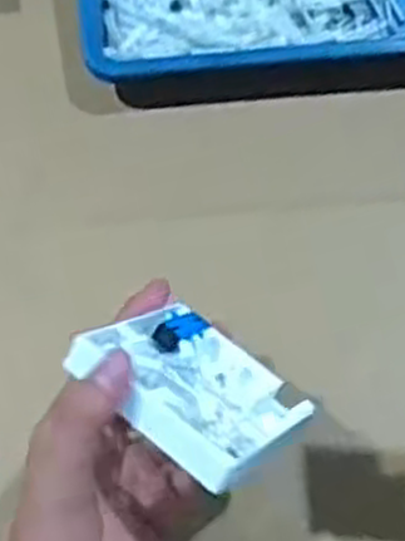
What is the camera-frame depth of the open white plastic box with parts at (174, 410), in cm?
41.5
